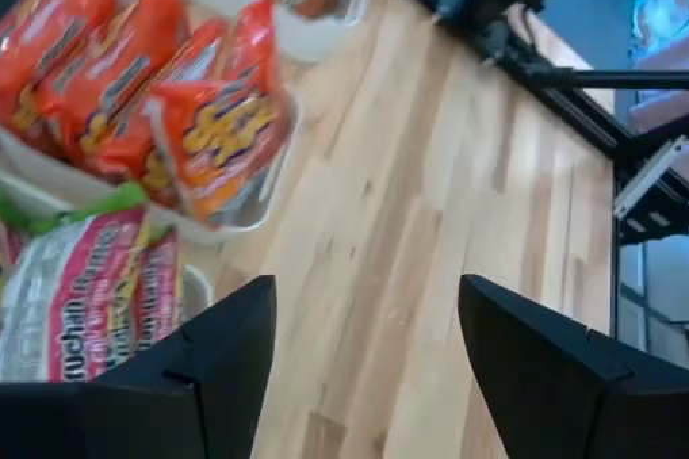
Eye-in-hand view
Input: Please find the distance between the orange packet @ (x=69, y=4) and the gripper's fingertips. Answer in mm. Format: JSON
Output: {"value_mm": 283}
